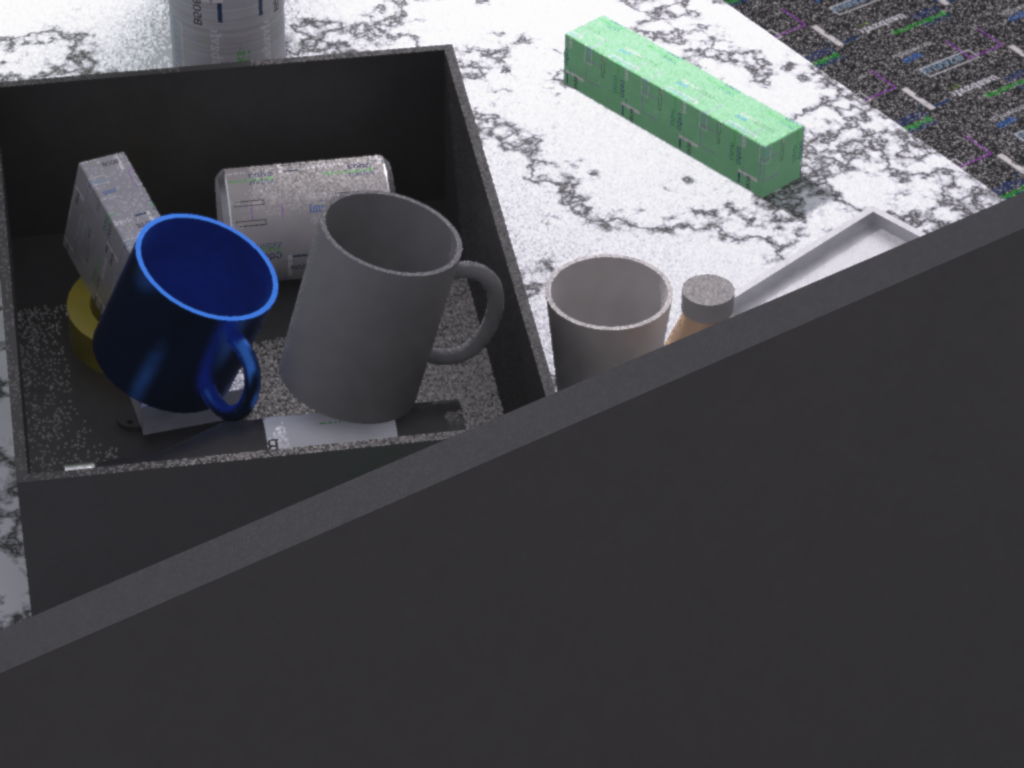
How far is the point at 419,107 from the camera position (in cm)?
208.6

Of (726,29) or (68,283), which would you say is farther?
(726,29)

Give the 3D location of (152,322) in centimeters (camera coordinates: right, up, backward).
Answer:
(-20.7, 3.5, -183.7)

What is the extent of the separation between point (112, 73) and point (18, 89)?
0.060m

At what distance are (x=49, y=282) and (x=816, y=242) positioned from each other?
49.7 cm

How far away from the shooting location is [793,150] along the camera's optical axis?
2.141m

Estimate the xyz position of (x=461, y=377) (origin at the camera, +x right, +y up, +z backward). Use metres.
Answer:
(-0.031, 0.004, -1.981)

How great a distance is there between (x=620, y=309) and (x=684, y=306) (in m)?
0.118

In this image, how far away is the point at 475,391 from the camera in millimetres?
1970

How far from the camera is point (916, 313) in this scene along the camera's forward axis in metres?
1.339

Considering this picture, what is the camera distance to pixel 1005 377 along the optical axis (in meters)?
1.402

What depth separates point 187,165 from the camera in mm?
2082

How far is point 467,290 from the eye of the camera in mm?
2053

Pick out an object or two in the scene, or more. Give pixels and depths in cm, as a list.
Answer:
- box [684,105]: 216.2 cm

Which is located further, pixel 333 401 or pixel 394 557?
pixel 333 401

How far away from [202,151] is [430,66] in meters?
0.158

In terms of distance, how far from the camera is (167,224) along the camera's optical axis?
1.877 meters

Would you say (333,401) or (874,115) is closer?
(333,401)
